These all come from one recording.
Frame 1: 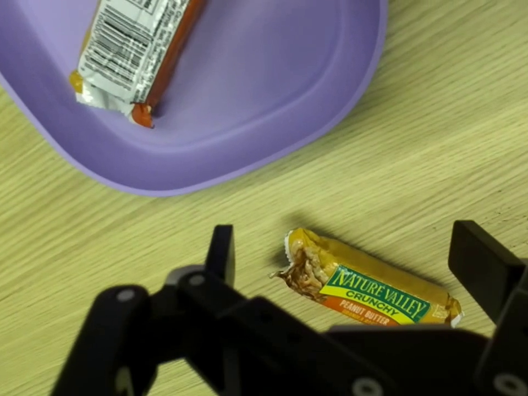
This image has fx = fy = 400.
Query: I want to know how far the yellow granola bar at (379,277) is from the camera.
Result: Approx. 10 inches
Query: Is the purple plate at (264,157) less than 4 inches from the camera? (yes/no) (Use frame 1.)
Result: No
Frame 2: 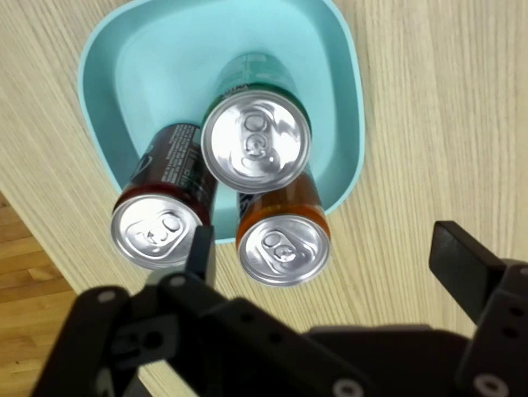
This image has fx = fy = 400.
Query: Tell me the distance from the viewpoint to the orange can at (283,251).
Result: Approx. 9 inches
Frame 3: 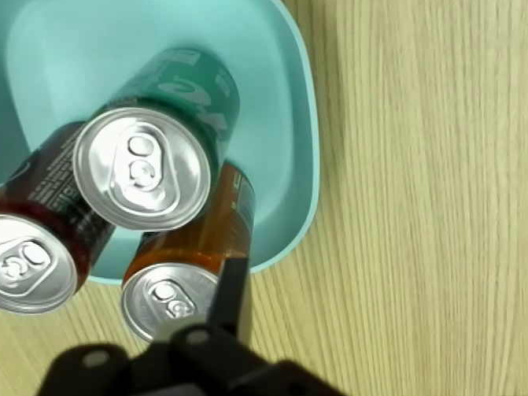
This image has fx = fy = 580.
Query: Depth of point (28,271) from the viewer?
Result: Approx. 10 inches
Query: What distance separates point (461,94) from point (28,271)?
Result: Approx. 9 inches
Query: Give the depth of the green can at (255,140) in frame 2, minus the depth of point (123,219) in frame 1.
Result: -3 inches
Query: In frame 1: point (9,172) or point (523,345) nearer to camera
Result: Point (523,345)
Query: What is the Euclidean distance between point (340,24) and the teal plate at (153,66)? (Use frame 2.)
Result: Approx. 5 inches
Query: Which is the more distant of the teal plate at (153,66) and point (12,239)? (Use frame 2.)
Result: Point (12,239)
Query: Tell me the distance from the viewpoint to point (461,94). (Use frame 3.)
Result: Approx. 12 inches
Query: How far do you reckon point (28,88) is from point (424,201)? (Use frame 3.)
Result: Approx. 9 inches
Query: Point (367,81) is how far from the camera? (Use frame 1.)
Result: Approx. 8 inches
